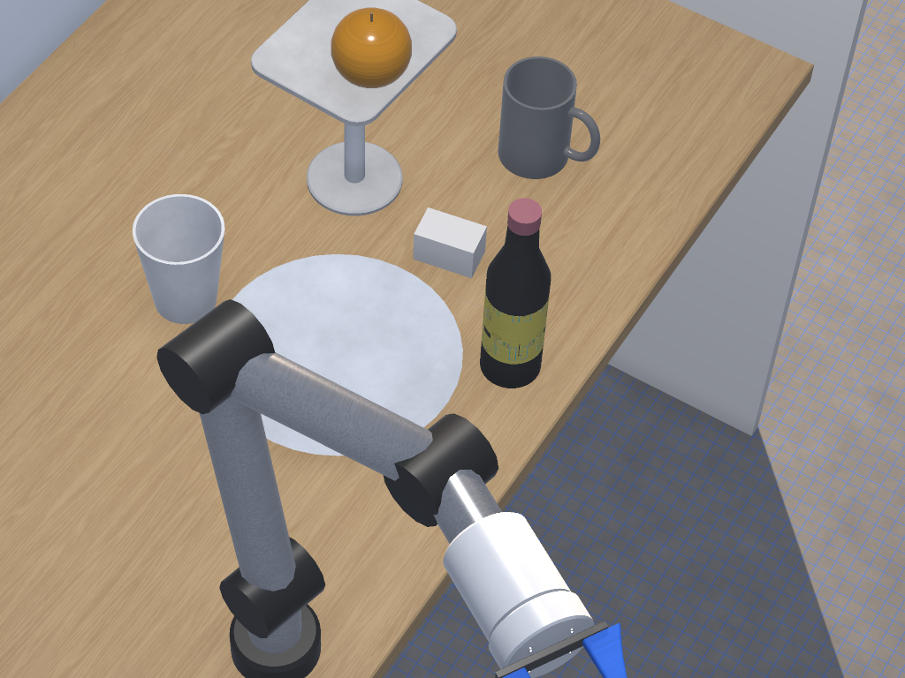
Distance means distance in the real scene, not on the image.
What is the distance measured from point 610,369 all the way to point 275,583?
1.414m

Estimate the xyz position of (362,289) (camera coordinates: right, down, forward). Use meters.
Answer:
(-0.089, -0.050, 2.194)

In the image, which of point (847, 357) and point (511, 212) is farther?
point (847, 357)

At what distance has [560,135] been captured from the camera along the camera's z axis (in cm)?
225.9

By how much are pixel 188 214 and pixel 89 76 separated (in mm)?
306

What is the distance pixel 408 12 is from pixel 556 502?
1058 mm

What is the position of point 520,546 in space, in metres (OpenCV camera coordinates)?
(0.050, 0.153, 1.619)

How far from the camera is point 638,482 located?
3.070m

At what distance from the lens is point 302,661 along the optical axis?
1.914m

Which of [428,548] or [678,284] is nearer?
[428,548]

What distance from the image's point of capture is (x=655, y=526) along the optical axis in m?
3.027

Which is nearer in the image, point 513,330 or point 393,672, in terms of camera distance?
point 513,330

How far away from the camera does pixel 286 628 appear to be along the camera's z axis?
1887mm

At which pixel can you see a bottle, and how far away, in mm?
(516, 302), 2030 mm

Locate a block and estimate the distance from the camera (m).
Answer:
(449, 243), 2.193 m

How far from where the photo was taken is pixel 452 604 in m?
2.942

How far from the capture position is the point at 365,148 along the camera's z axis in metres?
2.308

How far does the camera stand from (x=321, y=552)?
2.019 m

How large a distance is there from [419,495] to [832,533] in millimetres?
1473
